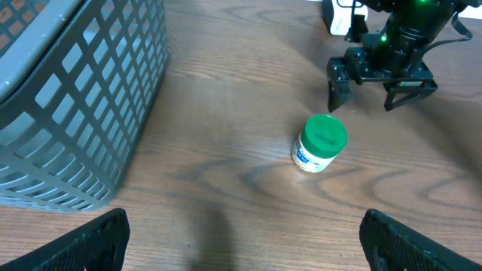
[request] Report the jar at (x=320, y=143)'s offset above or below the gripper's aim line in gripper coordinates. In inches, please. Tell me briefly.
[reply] Shift 3.5 inches down.
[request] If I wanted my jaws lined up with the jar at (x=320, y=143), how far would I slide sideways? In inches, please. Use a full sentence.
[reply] The side-to-side move that centers the gripper on the jar at (x=320, y=143) is 4.3 inches right.
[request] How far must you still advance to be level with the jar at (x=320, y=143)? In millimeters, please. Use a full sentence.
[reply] The along-axis distance from the fingertips to the jar at (x=320, y=143) works out to 235 millimeters.
